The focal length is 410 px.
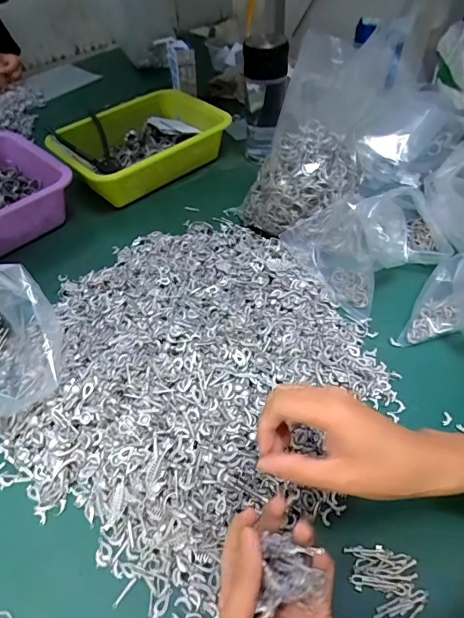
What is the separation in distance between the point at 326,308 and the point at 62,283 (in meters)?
0.339

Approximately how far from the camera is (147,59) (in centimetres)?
100.9

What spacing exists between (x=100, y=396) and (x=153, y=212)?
1.150ft

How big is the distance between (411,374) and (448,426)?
6.0 centimetres

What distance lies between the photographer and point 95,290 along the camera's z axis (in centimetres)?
50.4

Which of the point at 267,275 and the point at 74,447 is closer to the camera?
the point at 74,447

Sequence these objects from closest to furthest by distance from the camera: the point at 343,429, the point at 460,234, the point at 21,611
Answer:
1. the point at 343,429
2. the point at 21,611
3. the point at 460,234

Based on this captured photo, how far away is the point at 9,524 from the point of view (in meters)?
0.355

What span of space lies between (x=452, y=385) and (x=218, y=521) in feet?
0.881

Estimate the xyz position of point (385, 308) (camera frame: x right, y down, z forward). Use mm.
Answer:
(182, 0, 492)

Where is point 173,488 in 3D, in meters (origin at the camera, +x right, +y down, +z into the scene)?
(-0.049, 0.149, 0.345)

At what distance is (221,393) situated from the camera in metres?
0.401

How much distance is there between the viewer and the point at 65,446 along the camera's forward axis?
0.377m

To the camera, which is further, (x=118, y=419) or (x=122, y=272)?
(x=122, y=272)

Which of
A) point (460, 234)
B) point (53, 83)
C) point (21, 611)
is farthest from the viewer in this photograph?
point (53, 83)

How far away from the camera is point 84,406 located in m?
0.384

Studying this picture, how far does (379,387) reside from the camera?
0.418 meters

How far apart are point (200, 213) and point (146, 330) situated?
0.262m

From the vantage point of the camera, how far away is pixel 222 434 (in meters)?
0.373

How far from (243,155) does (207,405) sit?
53.1cm

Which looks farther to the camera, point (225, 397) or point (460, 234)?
point (460, 234)

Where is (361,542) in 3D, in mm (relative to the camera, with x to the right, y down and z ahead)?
(103, 186, 330)

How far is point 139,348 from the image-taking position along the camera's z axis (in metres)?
0.425
